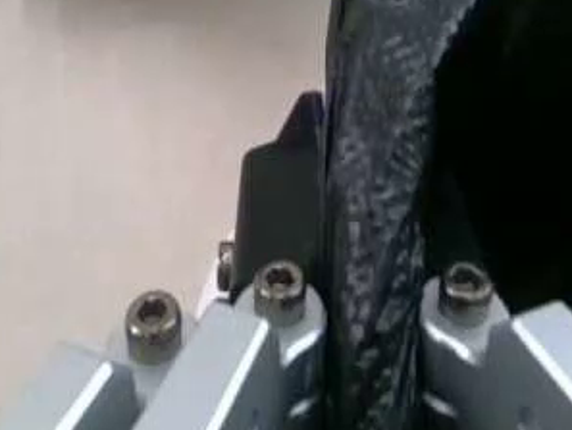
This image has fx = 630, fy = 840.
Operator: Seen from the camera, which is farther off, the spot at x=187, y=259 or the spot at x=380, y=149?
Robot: The spot at x=187, y=259.
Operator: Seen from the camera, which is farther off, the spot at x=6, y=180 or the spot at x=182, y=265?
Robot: The spot at x=182, y=265.
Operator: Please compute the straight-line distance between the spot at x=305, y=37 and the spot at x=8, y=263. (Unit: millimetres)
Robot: 285 mm or so.
